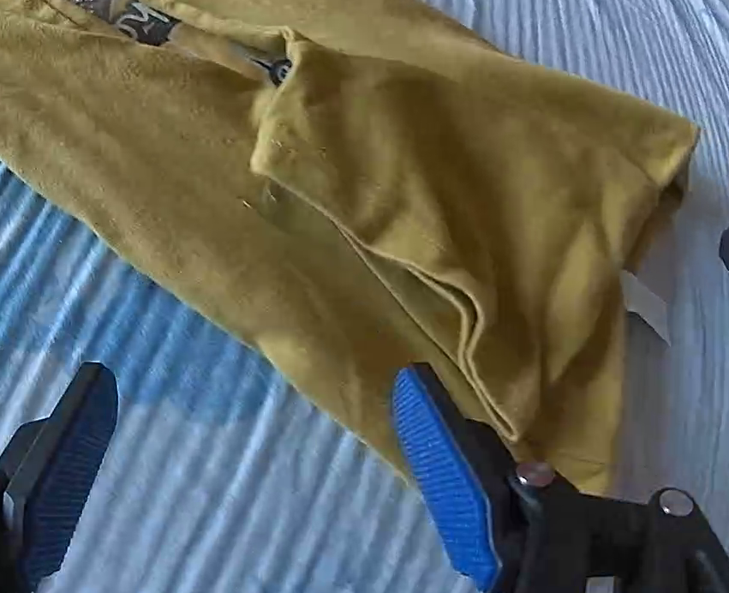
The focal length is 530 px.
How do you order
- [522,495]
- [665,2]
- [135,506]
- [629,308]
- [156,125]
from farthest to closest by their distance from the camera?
[665,2]
[629,308]
[156,125]
[135,506]
[522,495]

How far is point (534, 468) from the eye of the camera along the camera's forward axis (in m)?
0.085

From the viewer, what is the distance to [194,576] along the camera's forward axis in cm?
13.4

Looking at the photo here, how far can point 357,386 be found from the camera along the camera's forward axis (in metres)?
0.151

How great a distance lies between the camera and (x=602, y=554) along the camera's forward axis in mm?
73

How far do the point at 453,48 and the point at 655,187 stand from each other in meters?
0.108

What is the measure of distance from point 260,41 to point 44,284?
123mm

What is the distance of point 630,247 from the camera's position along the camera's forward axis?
196mm

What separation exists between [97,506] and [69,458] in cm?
6.9

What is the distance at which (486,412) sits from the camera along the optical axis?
163 millimetres

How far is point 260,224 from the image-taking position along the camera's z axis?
0.163 meters

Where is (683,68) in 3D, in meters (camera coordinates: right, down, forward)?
(0.231, -0.144, 0.292)

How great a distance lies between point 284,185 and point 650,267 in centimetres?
17.0

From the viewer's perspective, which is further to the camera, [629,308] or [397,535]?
[629,308]

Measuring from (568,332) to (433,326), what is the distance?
0.167 feet

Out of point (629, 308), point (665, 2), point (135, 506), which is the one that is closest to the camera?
point (135, 506)

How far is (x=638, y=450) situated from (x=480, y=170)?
128 millimetres

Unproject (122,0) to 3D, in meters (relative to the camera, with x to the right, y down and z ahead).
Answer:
(-0.103, -0.131, 0.187)

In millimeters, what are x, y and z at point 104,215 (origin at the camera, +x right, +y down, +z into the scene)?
(-80, -24, 148)

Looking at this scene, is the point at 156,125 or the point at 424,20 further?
the point at 424,20

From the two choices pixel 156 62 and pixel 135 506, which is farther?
pixel 156 62

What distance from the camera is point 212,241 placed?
155 mm

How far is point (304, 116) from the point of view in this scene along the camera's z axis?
0.164 meters
